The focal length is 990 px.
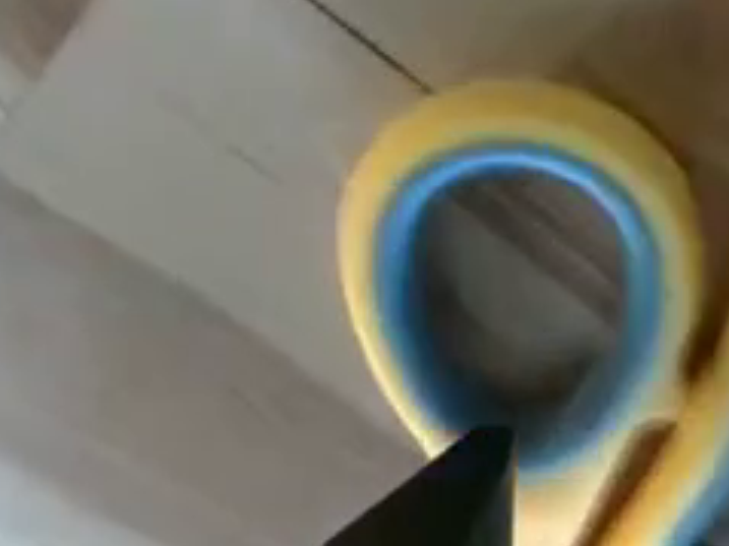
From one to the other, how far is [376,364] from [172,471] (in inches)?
1.60

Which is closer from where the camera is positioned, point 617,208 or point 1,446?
point 617,208

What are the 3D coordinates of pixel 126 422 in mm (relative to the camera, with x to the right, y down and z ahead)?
(-30, 20, 140)

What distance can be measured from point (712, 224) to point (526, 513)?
0.142 feet

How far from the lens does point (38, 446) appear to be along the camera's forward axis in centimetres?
14.5

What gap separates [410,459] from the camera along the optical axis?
0.434 ft

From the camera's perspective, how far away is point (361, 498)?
0.451 feet

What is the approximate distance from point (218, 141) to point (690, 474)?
66mm

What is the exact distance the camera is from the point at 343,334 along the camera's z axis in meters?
0.12

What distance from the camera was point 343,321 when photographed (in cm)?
12.4

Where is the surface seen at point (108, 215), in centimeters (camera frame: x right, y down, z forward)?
(-2.9, -0.7, 12.4)

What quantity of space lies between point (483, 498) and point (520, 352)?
1.52 inches

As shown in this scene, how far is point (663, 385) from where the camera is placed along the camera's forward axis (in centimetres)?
10.9

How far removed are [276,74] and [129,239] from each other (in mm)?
29

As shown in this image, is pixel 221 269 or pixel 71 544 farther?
pixel 71 544

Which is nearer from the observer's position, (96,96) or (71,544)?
(96,96)

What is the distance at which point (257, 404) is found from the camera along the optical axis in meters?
0.13

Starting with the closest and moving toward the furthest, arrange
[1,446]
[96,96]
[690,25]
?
[690,25]
[96,96]
[1,446]

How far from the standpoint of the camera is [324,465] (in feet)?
0.45

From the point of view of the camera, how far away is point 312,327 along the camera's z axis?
0.12 meters

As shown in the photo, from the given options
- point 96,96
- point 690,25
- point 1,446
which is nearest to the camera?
point 690,25

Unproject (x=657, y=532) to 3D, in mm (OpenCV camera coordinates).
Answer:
(36, 32, 116)
